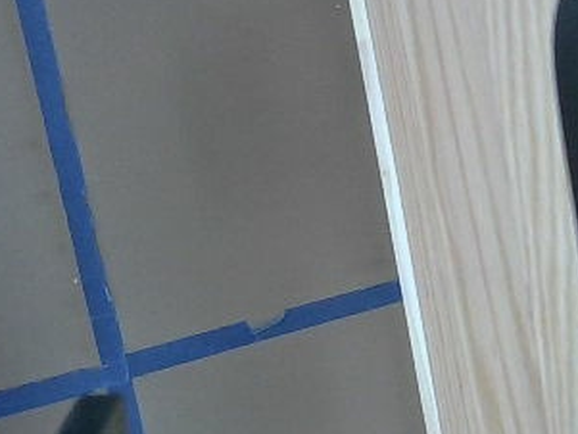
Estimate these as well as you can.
The actual distance between the spot at (317, 425) and the spot at (310, 33) is close to 16.1 centimeters.
The distance between the lens and the spot at (233, 365) is 36.1 centimeters.
In camera coordinates, the spot at (317, 425) has a depth of 37.2 centimeters.
The distance from the camera to the spot at (448, 6) comes out to 28.7 centimeters.
From the spot at (233, 365) to the spot at (448, 6) it is 16.5 centimeters.
The picture puts the spot at (459, 125) at a depth of 29.6 centimeters.
